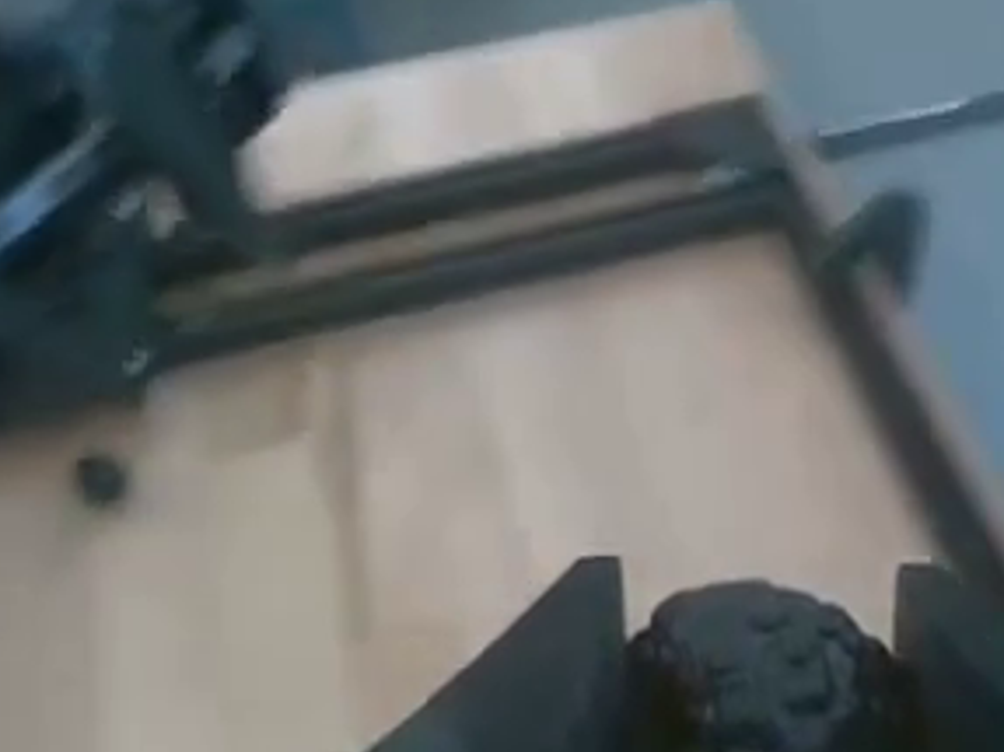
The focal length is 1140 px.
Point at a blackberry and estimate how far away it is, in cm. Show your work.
Pixel: (764, 683)
Opposite edges: (629, 731), (901, 719)
Size in the image = sqrt((901 - 629)**2 + (731 - 719)**2) = 272 px
Real size ~ 2.3 cm
Distance = focal length * real size / size in the image = 1140 * 2.3 / 272 = 9.6 cm
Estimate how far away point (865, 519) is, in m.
0.47
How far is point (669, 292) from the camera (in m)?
0.55
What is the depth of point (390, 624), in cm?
45.0
